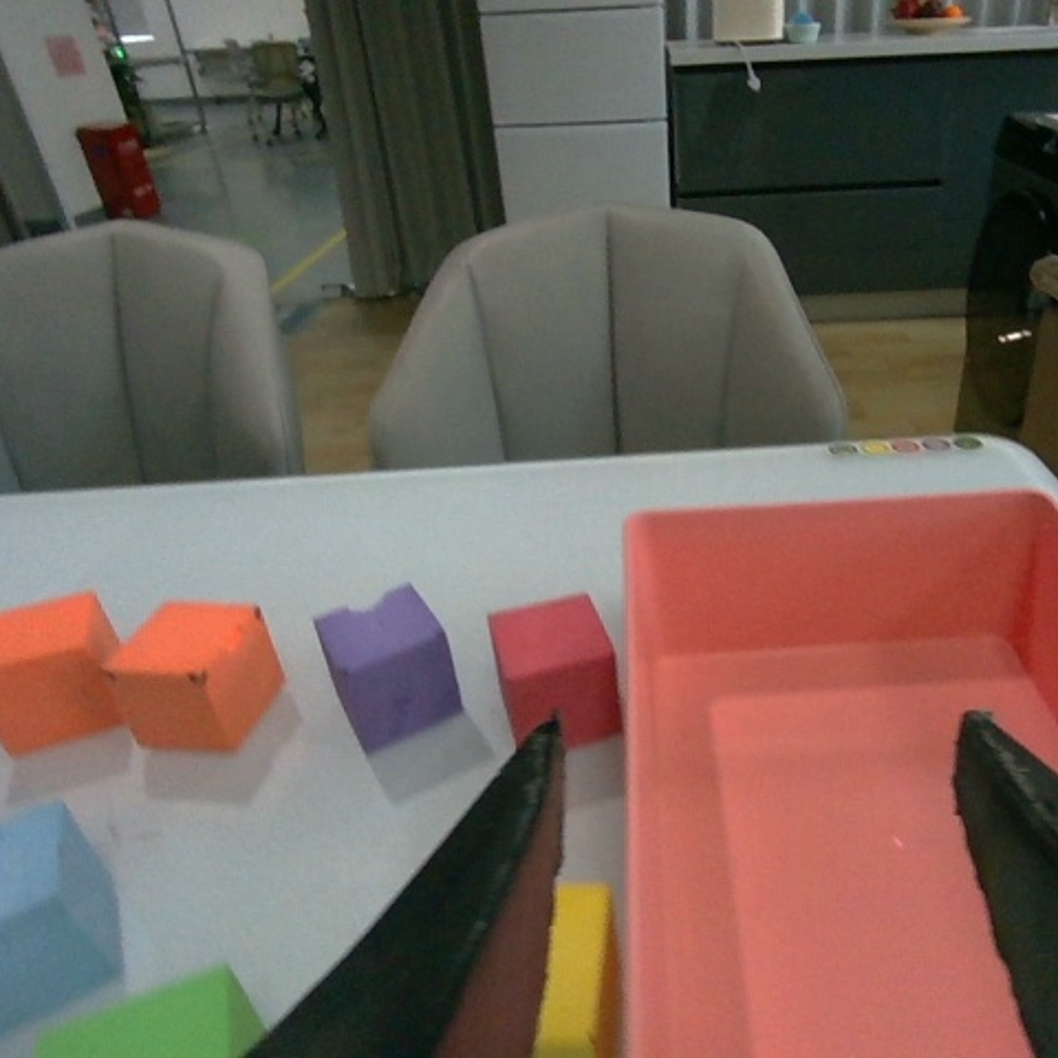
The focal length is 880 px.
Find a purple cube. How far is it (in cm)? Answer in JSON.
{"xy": [386, 651], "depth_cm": 46.6}
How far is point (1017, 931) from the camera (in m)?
0.085
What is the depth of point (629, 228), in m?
0.927
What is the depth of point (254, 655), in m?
0.509
